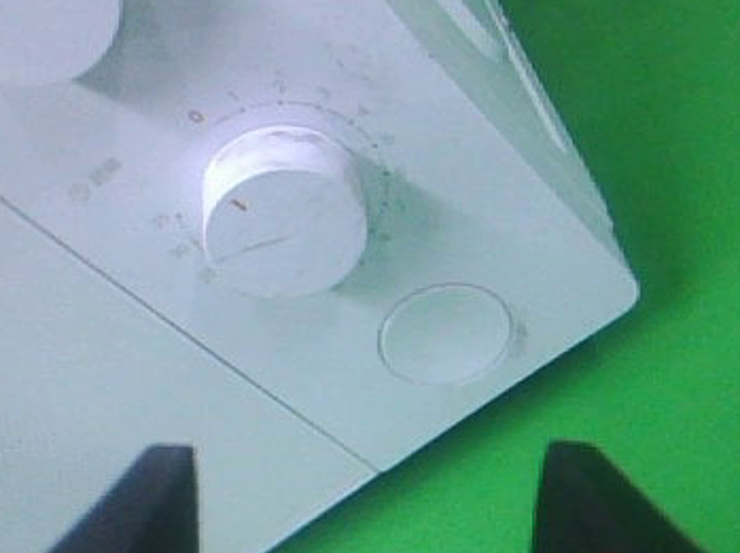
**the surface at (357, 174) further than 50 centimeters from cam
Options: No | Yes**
No

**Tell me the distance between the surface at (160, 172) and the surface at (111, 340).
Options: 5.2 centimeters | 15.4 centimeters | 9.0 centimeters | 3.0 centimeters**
5.2 centimeters

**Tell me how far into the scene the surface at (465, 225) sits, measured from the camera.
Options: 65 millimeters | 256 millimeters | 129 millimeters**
256 millimeters

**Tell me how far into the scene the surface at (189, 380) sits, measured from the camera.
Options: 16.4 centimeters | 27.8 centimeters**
27.8 centimeters

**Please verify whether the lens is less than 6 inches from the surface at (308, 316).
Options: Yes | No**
No

